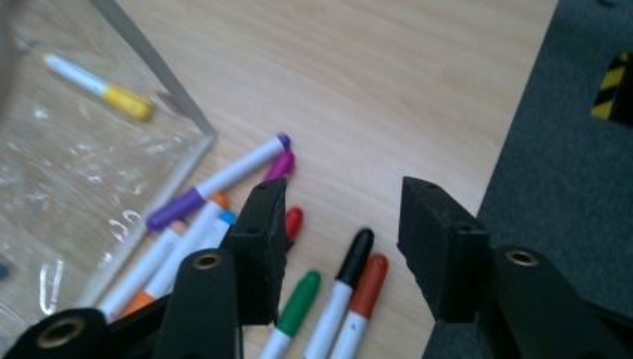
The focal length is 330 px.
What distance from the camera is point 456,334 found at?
829 mm

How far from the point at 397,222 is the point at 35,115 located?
1.148 ft

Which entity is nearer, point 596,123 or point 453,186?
point 453,186

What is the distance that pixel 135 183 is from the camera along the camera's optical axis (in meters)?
0.278

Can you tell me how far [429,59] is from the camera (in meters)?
0.337

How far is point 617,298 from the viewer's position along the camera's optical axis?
2.800ft

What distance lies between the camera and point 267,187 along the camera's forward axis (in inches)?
3.88

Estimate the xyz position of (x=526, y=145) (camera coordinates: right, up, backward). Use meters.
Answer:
(0.688, 0.113, -1.048)

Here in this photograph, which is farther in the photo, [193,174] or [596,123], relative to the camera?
[596,123]

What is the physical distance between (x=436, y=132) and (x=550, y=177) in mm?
938

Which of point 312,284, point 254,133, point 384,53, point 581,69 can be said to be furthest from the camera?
point 581,69

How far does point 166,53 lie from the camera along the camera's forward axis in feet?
1.115

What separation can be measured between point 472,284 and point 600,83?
4.975ft

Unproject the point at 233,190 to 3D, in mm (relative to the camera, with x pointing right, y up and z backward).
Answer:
(-69, -9, -276)

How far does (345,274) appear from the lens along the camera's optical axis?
235 mm

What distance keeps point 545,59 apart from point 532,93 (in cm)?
18.6

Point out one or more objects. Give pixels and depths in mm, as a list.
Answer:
- purple marker [217,183]: 264 mm

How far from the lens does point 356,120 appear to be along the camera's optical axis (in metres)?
0.306
